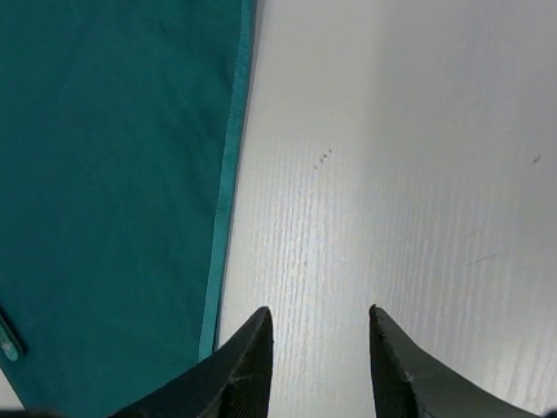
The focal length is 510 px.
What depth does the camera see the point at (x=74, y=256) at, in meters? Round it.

Maybe 0.36 meters.

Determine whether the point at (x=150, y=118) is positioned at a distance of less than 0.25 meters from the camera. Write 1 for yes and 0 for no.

0

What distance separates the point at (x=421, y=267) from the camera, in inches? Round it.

Estimated at 10 inches.

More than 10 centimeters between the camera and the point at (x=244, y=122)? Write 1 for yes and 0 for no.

1

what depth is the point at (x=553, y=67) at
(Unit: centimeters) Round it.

It's about 22 centimeters away.

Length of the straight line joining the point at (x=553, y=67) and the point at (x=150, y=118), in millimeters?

About 223 millimeters.

